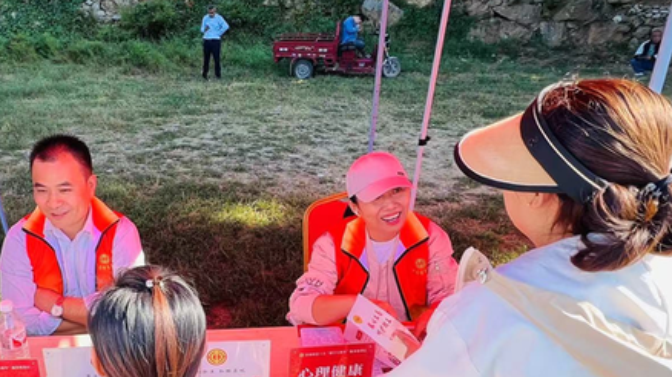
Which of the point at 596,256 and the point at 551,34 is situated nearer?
the point at 596,256

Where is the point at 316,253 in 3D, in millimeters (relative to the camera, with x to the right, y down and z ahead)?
(-90, 271, 2515)

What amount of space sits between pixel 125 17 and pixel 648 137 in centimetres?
1629

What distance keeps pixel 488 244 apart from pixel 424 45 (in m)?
11.8

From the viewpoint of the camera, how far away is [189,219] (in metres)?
5.44

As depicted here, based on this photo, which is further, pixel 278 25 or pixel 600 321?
pixel 278 25

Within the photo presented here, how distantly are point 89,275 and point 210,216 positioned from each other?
10.4 feet

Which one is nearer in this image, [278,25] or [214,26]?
[214,26]

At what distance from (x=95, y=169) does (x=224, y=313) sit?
146 inches

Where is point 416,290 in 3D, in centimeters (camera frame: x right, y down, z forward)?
(31, 42, 256)

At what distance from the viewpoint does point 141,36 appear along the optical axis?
1561 cm

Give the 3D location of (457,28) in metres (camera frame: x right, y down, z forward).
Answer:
(2.88, -3.98, 16.69)

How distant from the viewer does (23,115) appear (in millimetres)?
9139

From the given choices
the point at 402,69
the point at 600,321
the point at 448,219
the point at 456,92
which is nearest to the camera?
the point at 600,321

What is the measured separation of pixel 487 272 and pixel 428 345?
0.61ft

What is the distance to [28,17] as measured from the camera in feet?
49.4

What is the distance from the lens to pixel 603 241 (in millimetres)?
1146

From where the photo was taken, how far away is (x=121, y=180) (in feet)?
21.5

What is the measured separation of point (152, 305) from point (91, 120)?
9.10m

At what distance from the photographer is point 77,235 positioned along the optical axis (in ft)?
7.68

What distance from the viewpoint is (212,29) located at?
42.4 ft

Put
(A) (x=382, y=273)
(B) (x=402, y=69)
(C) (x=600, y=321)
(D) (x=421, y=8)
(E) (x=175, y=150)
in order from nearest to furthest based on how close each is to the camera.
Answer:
1. (C) (x=600, y=321)
2. (A) (x=382, y=273)
3. (E) (x=175, y=150)
4. (B) (x=402, y=69)
5. (D) (x=421, y=8)

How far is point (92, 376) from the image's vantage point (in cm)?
168
